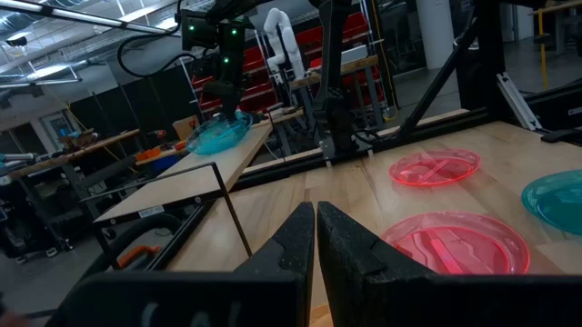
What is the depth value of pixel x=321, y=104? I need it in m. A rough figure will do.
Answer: 0.7
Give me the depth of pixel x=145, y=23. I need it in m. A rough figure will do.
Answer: 4.3
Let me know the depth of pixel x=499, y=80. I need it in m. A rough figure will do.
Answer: 0.7
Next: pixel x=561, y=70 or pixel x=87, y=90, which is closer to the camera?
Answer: pixel x=561, y=70
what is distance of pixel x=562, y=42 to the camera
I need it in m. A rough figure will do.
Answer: 3.6
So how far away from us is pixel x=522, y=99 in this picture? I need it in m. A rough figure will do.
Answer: 0.6
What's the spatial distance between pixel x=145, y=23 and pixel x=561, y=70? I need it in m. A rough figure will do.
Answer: 5.3
